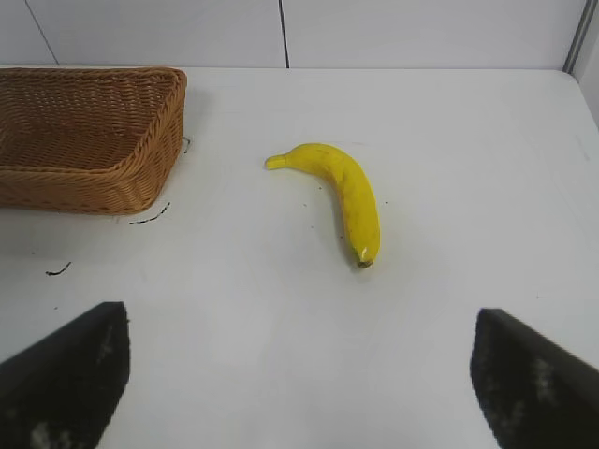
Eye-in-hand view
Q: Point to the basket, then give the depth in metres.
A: (x=94, y=182), 0.453 metres
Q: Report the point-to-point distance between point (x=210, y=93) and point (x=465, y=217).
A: 0.412 metres
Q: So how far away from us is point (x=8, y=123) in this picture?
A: 0.624 metres
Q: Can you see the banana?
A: yes
